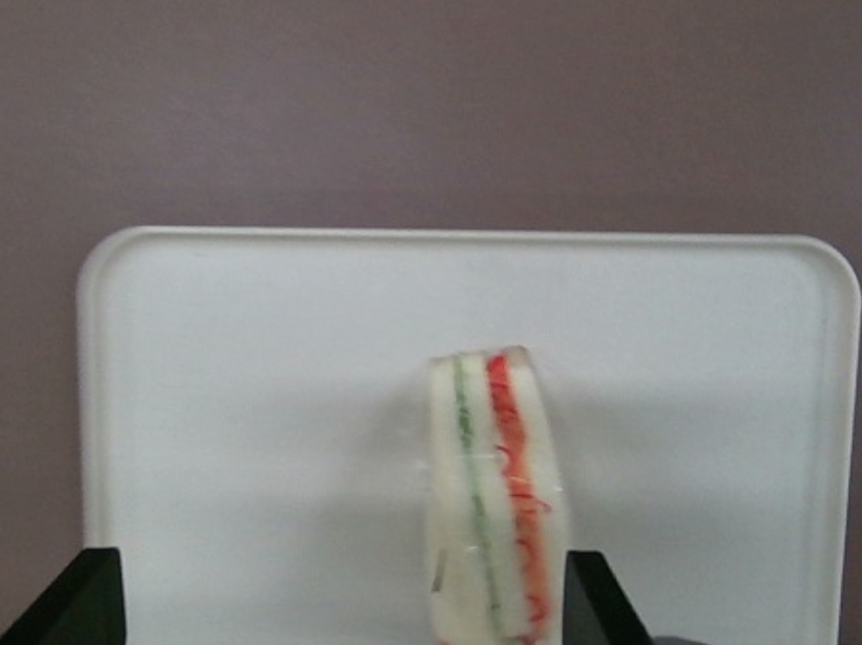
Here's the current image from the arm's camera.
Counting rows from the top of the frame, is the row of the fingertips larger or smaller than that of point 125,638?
smaller
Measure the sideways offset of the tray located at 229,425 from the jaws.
7.4 cm to the left
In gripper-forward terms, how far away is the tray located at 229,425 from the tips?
20.5 cm
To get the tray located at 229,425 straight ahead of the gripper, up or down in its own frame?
down
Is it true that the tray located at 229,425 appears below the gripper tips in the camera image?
no
